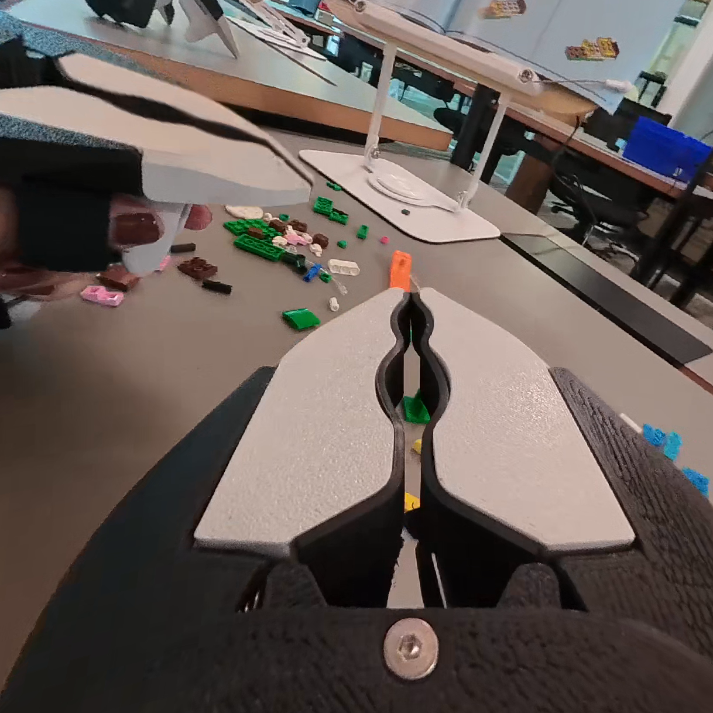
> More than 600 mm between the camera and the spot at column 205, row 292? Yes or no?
No
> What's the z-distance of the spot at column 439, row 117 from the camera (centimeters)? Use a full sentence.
From the lens, the spot at column 439, row 117 is about 287.9 cm away.
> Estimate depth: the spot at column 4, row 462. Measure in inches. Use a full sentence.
From the viewpoint of this photo, the spot at column 4, row 462 is 7.1 in away.
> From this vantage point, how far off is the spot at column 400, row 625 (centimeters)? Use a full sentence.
The depth of the spot at column 400, row 625 is 5.4 cm.
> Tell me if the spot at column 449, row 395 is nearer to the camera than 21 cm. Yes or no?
Yes
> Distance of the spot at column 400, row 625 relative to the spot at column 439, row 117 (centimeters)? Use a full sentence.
A string stretched from the spot at column 439, row 117 to the spot at column 400, row 625 would measure 328.5 cm.
